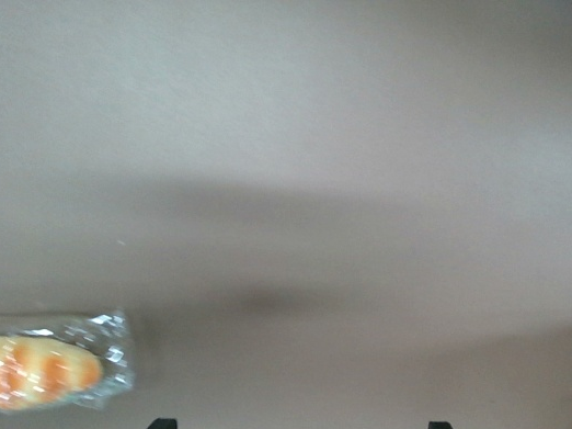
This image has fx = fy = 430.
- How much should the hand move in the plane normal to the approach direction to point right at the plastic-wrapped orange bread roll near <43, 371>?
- Left: 24.1cm; down: 7.2cm.
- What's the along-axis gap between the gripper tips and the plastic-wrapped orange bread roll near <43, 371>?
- Approximately 20.2cm.
